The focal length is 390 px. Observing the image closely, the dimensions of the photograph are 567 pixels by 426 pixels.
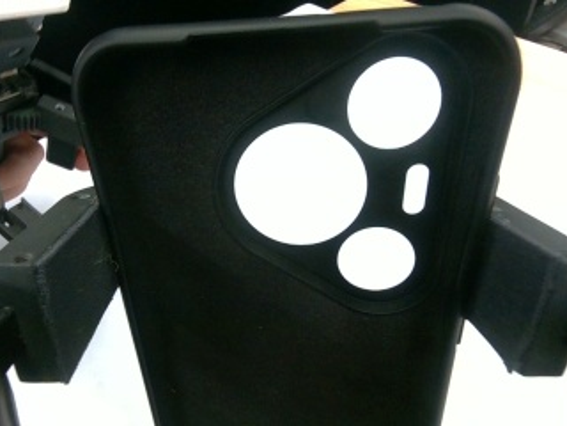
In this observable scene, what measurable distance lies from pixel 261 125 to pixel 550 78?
0.426 m

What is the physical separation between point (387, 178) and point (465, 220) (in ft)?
0.061

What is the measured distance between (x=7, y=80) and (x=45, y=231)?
17.3 centimetres

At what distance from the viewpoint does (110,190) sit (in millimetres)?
79

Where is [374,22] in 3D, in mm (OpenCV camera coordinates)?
(16, -34, 70)

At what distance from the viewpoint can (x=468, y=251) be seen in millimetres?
85

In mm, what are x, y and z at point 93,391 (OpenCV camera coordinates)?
(-128, 120, 245)

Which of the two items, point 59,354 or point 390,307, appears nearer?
point 59,354

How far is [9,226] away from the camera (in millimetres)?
167

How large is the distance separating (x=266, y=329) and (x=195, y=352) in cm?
1.9

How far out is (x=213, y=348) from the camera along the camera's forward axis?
9.5 cm

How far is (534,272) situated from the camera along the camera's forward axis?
74 millimetres

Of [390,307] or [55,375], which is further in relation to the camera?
[390,307]

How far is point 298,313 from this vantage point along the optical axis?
0.091m

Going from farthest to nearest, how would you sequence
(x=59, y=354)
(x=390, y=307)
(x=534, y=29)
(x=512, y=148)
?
1. (x=534, y=29)
2. (x=512, y=148)
3. (x=390, y=307)
4. (x=59, y=354)

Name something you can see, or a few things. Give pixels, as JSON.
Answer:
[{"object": "case", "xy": [298, 240]}]

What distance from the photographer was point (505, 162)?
31.2 cm

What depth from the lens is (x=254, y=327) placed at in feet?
0.304
